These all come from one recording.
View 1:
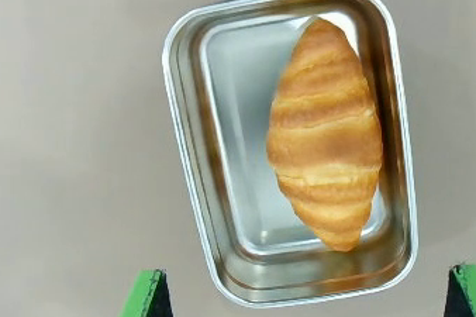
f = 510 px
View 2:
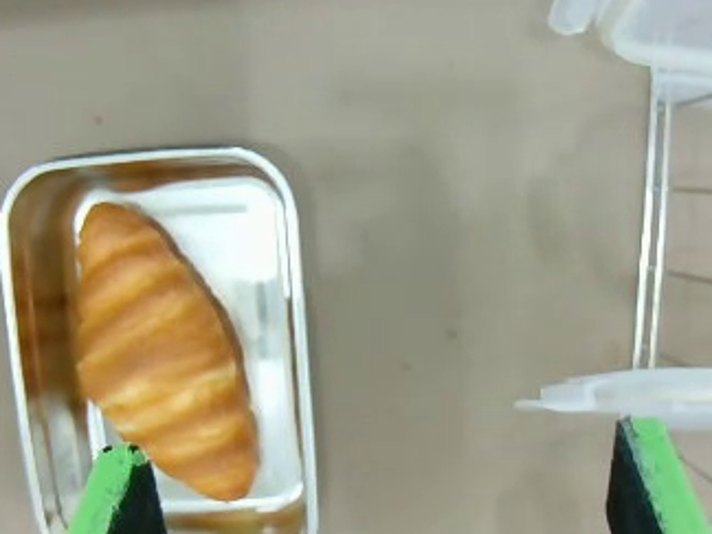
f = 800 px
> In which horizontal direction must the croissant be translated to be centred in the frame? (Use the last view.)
Right.
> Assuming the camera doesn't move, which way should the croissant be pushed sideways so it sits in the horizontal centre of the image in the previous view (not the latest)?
Left.
